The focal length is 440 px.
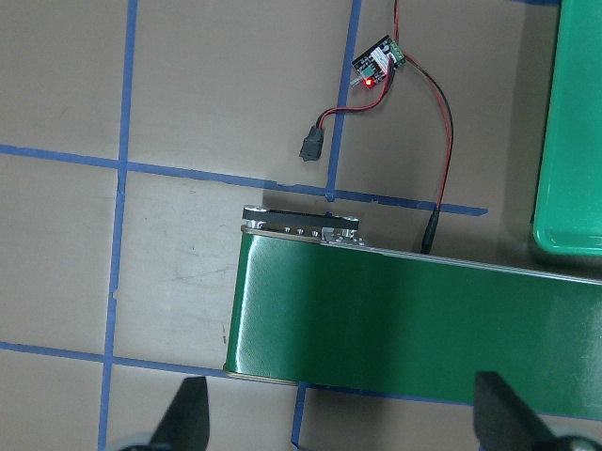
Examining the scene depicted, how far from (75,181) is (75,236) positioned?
64 millimetres

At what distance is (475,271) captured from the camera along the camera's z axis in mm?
443

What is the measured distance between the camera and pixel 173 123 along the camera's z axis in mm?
492

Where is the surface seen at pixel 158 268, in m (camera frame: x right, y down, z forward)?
(-0.172, 0.049, 0.517)

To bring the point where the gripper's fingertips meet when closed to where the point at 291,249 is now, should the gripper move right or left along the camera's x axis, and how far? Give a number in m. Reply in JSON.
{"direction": "left", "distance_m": 0.025}

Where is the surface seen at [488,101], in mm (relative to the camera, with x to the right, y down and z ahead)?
(208, -141, 491)

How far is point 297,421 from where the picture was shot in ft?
1.797

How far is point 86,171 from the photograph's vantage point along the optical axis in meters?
0.500

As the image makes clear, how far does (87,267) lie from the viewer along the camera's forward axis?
0.517 metres

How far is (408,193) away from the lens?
1.658 ft

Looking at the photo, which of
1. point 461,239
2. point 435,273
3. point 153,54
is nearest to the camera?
point 435,273

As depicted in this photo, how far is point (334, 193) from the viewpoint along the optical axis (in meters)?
0.504

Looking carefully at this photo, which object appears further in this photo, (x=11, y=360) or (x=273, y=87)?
(x=11, y=360)

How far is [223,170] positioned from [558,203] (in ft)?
1.274

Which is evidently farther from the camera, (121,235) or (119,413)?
(119,413)

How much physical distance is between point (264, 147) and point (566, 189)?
351 millimetres

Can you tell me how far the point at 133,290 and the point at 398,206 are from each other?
33.0 centimetres

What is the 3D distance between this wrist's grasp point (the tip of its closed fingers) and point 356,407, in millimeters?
424

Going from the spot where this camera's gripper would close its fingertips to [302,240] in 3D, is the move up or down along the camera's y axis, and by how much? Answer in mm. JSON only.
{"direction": "up", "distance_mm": 45}

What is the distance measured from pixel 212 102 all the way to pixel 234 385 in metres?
0.341

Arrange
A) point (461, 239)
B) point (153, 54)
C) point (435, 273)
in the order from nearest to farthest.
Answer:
point (435, 273) < point (153, 54) < point (461, 239)

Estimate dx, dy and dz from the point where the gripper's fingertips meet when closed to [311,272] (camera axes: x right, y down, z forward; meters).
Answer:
(-0.004, -0.012, 0.282)

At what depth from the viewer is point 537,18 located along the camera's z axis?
47.7 cm

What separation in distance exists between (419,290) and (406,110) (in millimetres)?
202

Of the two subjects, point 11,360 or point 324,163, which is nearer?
point 324,163

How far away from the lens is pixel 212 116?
0.491 meters

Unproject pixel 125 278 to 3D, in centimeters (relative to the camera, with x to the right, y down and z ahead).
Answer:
(-21.2, 6.1, 51.9)
